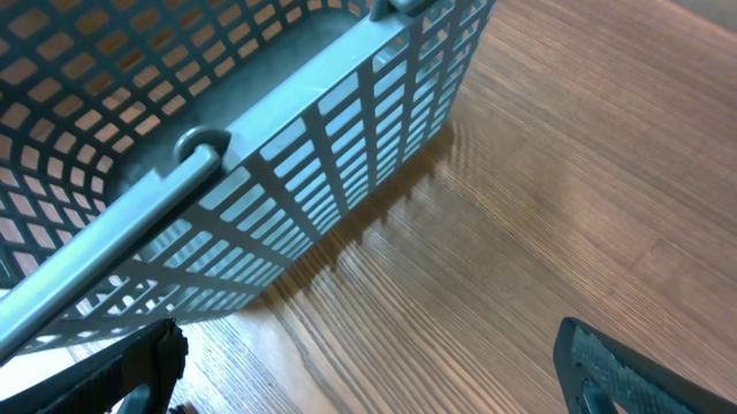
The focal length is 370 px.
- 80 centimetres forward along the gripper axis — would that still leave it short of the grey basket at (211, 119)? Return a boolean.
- False
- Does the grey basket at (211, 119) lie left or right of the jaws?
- I'd say left.
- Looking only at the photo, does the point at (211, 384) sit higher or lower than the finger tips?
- The point at (211, 384) is lower in the photo.
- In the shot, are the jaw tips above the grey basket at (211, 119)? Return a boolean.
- False.
